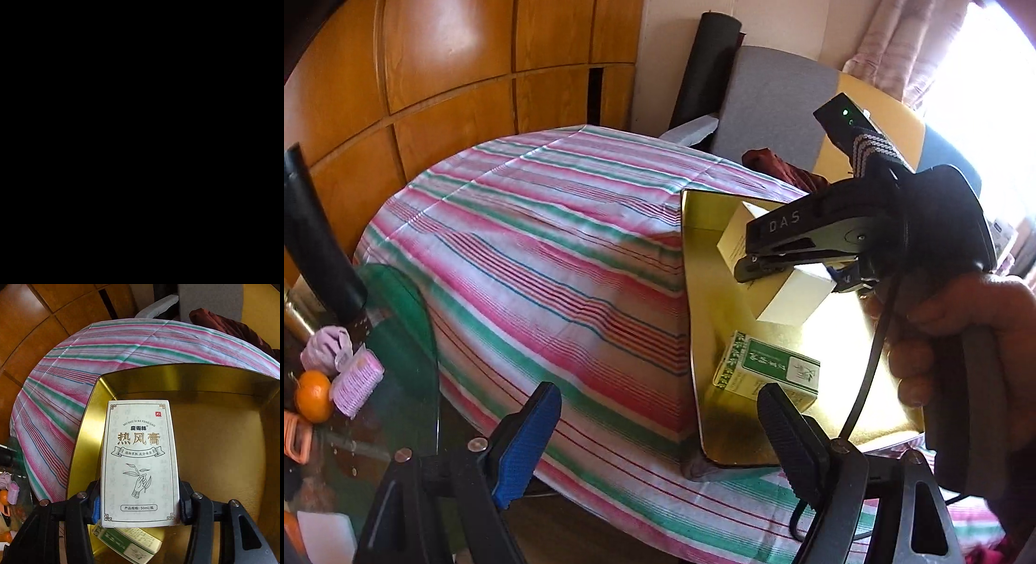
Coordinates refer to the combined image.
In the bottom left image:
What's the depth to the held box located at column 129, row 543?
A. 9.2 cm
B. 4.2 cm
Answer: A.
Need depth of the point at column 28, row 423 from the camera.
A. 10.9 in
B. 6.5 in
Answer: A.
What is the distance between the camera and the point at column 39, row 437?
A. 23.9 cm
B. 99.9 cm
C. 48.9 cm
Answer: A.
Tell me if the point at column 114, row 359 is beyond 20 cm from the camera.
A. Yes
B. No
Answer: A.
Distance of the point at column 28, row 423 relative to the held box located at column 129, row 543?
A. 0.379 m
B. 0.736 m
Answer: A.
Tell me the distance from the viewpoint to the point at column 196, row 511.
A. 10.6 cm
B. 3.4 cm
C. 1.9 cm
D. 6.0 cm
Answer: D.
